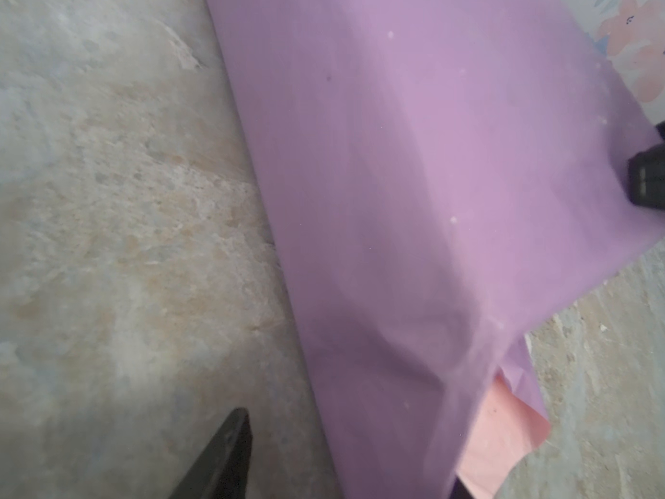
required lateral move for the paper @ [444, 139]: right
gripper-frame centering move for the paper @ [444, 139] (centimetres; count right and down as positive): [2.6, -7.5]
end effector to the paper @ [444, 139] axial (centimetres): 0.7
